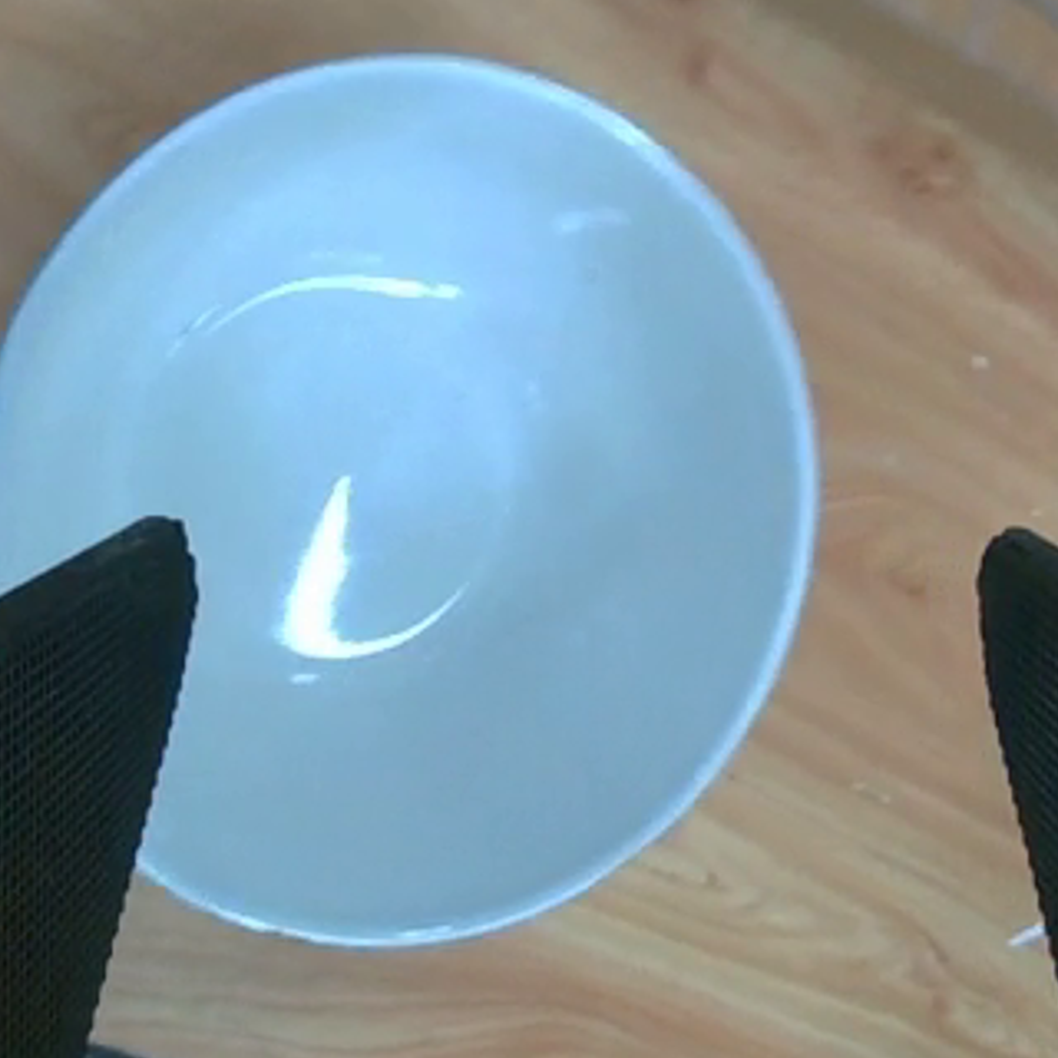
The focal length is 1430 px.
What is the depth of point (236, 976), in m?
0.307
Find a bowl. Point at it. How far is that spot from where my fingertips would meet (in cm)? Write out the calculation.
Where the fingertips would meet: pixel (580, 550), depth ≈ 14.9 cm
Bowl: pixel (401, 342), depth ≈ 31.3 cm
Forward = object depth - fingertip depth = 31.3 - 14.9 = 16.4 cm
Right of the fingertips ≈ -4.0 cm
Down from the fingertips ≈ -2.5 cm
Straight-line distance = √(forward² + right² + down²) = √(16.4² + (-4.0)² + (-2.5)²) = 17.1 cm
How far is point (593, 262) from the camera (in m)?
0.291
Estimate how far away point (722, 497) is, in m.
0.292
